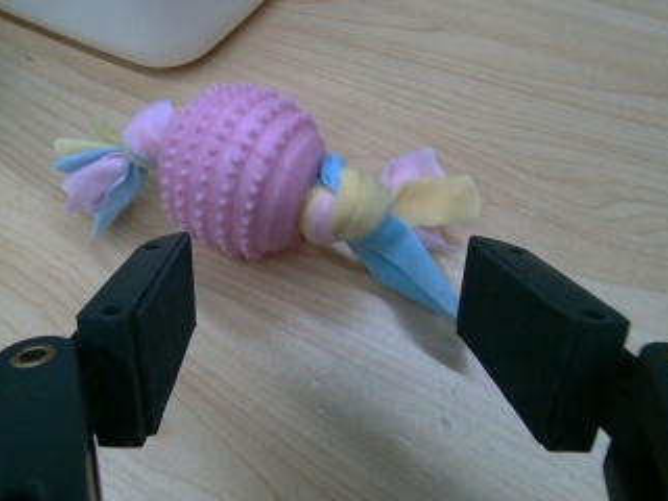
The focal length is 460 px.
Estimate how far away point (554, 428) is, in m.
0.073
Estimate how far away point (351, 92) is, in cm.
21.3
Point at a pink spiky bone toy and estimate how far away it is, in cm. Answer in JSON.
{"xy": [257, 188], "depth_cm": 12.9}
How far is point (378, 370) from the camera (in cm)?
14.8
